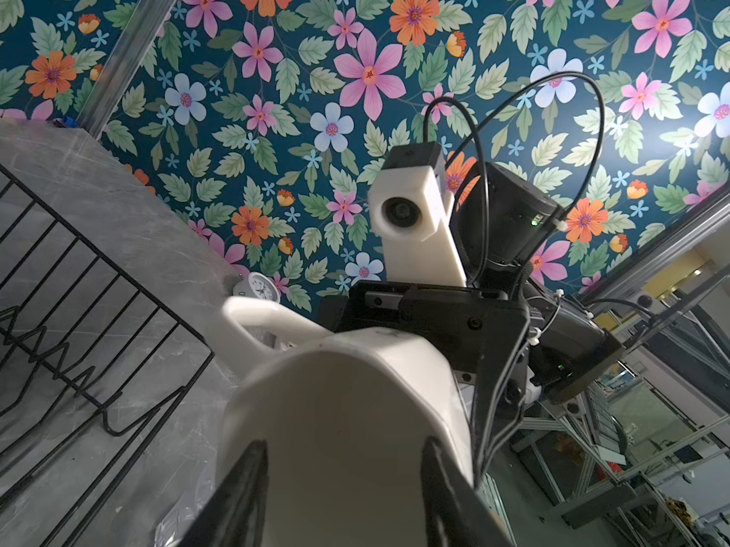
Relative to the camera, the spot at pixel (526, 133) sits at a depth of 661 millimetres.
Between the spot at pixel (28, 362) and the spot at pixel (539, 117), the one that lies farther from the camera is the spot at pixel (539, 117).
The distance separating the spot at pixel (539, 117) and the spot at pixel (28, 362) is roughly 824 millimetres.
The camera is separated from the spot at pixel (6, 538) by 241 millimetres.
